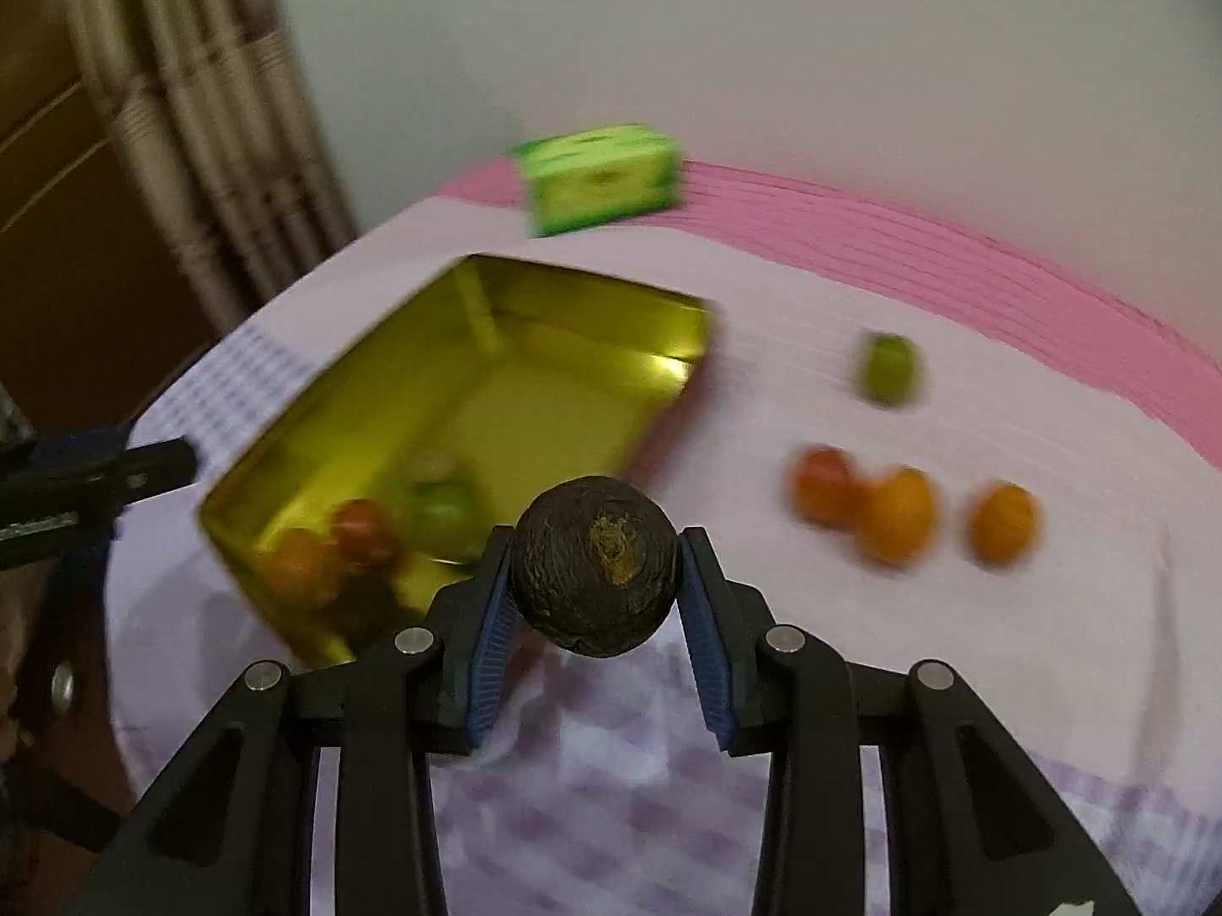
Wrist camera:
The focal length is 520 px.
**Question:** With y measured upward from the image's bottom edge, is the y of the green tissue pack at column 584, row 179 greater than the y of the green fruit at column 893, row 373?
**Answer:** Yes

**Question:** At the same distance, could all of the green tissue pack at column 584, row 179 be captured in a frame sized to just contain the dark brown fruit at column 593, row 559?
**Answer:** No

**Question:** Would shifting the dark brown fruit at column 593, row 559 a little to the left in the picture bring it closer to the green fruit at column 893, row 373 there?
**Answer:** No

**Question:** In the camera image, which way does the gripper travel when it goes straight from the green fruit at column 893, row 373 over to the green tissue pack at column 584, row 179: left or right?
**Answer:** Left

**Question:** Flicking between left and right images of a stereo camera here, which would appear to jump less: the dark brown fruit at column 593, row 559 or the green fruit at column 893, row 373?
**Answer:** The green fruit

